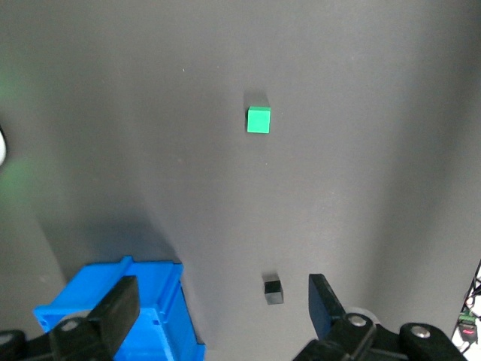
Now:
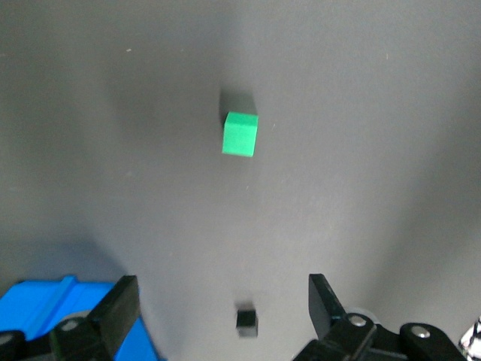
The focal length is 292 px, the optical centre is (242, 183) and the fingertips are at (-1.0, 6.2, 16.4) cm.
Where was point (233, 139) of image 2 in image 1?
[254, 121]
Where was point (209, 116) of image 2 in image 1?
[236, 110]
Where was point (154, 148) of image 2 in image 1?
[197, 137]
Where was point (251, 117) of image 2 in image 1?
[266, 108]
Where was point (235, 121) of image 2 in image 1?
[255, 109]
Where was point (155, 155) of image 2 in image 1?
[198, 142]
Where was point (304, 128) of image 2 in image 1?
[303, 114]
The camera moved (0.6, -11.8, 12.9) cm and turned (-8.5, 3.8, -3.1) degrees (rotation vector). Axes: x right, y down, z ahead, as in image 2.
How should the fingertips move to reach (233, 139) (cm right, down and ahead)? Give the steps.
Match in image 1: (254, 121)
Lens distortion: small
With the camera's turn undone = (254, 121) rotated by (8.5, -3.8, 3.1) degrees = (239, 74)
Disparity in y = 74 - 139 = -65 px
Pixels from centre = 74 - 183 = -109 px
Depth = (focal length × move down - pixels from centre × move ahead) / disparity = (292 × (-11.8) - (-109) × 12.9) / (-65) = (-3445.6 - (-1406.1)) / (-65) = -2039.5 / (-65) = 31.4 cm
Right of the camera = (x - centre x) × depth / focal length = (233 - 242) × 31.4 / 292 = -1.0 cm
Down from the camera = (y - centre y) × depth / focal length = (139 - 183) × 31.4 / 292 = -4.7 cm
From the fingertips = (right, down, depth) - fingertips = (-1.0, -4.7, 31.4) - (-1.0, 6.2, 16.4) = (0.0, -10.9, 15.0) cm
Between the fingers? no
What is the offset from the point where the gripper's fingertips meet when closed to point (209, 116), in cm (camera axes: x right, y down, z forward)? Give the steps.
Match in image 1: (236, 110)
Lens distortion: small
With the camera's turn undone = (236, 110) rotated by (8.5, -3.8, 3.1) degrees = (221, 61)
Disparity in y = 61 - 116 = -55 px
Pixels from centre = 61 - 183 = -122 px
Depth = (focal length × move down - pixels from centre × move ahead) / disparity = (292 × (-11.8) - (-122) × 12.9) / (-55) = (-3445.6 - (-1573.8)) / (-55) = -1871.8 / (-55) = 34.0 cm
Right of the camera = (x - centre x) × depth / focal length = (209 - 242) × 34.0 / 292 = -3.8 cm
Down from the camera = (y - centre y) × depth / focal length = (116 - 183) × 34.0 / 292 = -7.8 cm
From the fingertips = (right, down, depth) - fingertips = (-3.8, -7.8, 34.0) - (-1.0, 6.2, 16.4) = (-2.8, -14.0, 17.6) cm
Between the fingers? no
